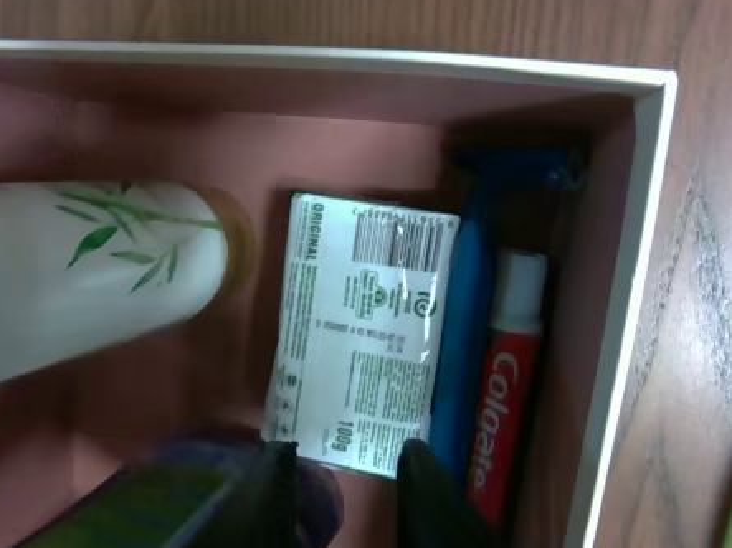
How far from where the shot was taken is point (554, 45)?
0.564ft

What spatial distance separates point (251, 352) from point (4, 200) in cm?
10.6

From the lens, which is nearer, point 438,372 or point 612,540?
point 438,372

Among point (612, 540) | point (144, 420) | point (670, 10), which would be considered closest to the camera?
point (670, 10)

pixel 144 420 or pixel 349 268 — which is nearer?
pixel 349 268

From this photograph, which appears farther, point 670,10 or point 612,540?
point 612,540

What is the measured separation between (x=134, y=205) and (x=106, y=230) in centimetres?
1.6

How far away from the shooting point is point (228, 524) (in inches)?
2.48

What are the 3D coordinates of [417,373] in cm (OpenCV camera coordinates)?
(1.6, 3.1, 16.8)

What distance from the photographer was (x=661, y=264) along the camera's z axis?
0.173 metres

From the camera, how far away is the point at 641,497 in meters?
0.183

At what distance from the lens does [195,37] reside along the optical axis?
0.653 feet

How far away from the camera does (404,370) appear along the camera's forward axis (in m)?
0.169

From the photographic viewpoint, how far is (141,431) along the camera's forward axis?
22.4 centimetres

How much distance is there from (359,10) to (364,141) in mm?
45

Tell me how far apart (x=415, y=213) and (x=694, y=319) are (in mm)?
94

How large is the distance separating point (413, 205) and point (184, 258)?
0.253 ft

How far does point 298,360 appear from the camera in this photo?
6.87 inches

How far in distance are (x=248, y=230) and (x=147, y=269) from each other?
0.055m

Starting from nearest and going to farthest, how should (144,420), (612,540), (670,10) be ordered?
(670,10)
(612,540)
(144,420)

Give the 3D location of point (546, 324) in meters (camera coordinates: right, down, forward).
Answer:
(0.056, 0.016, 0.172)

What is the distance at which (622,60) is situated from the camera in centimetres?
16.8

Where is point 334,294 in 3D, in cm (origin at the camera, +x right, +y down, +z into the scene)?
(-1.0, 0.7, 16.9)
